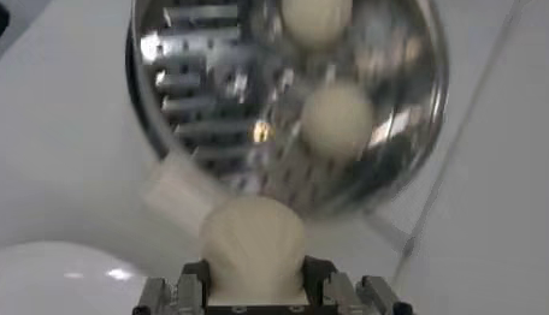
### Is it point column 182, row 134 or point column 111, row 131 that's closer to the camera? Format: JSON
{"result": "point column 182, row 134"}

### what depth is point column 542, row 33 at
Give it in mm. Format: JSON
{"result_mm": 704}

### Tell me the distance from the viewpoint to point column 483, row 307. Give it in mm. Format: JSON
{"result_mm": 635}

### Figure out the depth difference between point column 538, row 16 and the closer point column 377, row 27
Give it in mm. Format: JSON
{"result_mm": 262}

### Depth to point column 211, row 156, please. Give it in mm. Format: JSON
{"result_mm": 366}

